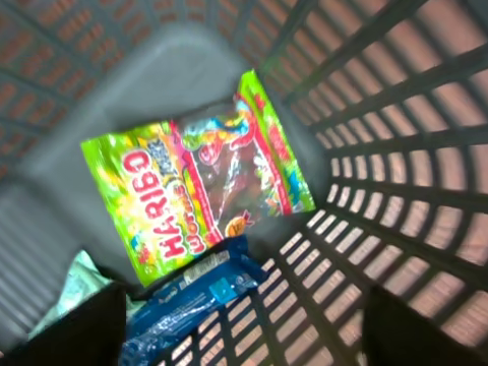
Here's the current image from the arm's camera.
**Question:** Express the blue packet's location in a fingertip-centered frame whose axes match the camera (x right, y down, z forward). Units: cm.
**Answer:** (-4.6, 6.7, 20.4)

